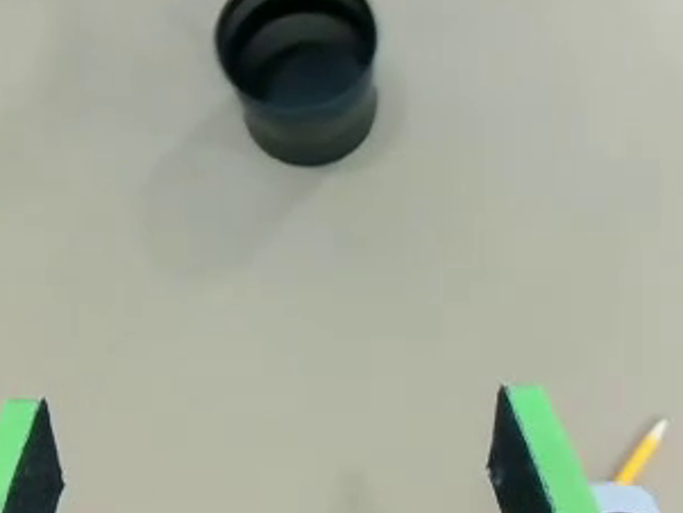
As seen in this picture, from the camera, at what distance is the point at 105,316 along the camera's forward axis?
0.482 meters

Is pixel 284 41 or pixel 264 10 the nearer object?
pixel 264 10

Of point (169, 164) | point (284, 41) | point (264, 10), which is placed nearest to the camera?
point (264, 10)

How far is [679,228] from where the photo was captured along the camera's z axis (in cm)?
47.9

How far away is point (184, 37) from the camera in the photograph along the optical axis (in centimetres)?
51.1

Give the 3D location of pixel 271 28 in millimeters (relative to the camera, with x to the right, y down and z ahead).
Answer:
(-39, -128, 451)

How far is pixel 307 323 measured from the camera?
47.8 centimetres

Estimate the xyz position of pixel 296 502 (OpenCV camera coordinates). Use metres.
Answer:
(-0.024, 0.142, 0.461)

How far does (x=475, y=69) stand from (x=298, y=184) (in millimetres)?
132

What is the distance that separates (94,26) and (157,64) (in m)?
0.056

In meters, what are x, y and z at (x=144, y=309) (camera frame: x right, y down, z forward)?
(-0.117, 0.033, 0.482)

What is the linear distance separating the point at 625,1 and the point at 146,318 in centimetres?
36.7

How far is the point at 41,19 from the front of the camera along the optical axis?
0.517 metres

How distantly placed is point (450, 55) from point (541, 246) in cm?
13.1

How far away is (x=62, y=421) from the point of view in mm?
472

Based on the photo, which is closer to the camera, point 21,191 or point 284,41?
point 284,41

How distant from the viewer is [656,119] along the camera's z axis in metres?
0.491

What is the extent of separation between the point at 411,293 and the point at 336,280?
44mm

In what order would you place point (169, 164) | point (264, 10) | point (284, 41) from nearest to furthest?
point (264, 10) < point (284, 41) < point (169, 164)

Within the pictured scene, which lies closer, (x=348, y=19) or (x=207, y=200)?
(x=348, y=19)

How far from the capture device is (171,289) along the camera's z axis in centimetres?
48.3

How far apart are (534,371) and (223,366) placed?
180 millimetres

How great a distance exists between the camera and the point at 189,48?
509 mm
